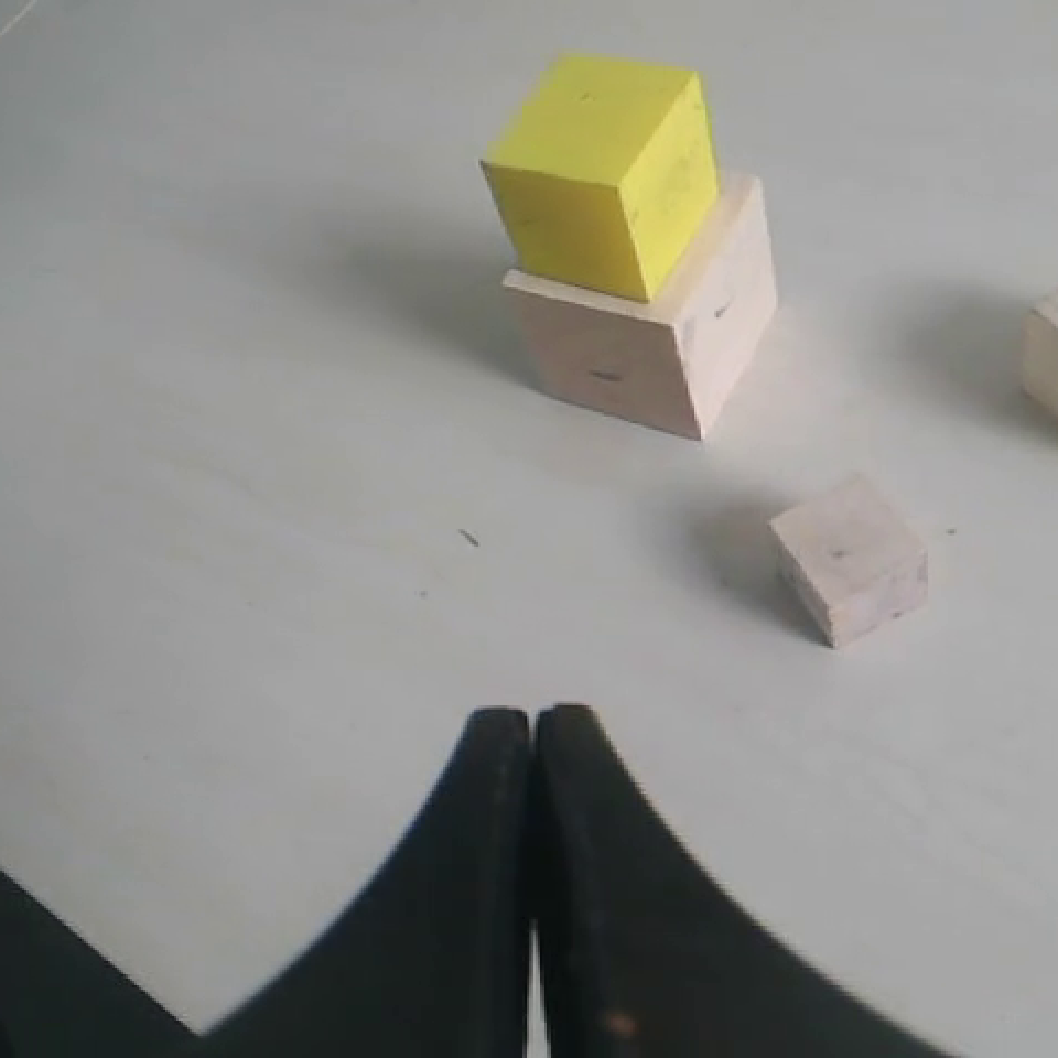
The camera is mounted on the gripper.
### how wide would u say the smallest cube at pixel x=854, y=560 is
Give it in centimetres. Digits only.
5

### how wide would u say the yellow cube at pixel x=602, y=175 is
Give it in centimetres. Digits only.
9

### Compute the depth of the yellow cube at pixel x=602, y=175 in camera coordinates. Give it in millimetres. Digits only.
375

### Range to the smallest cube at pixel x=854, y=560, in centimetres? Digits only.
38

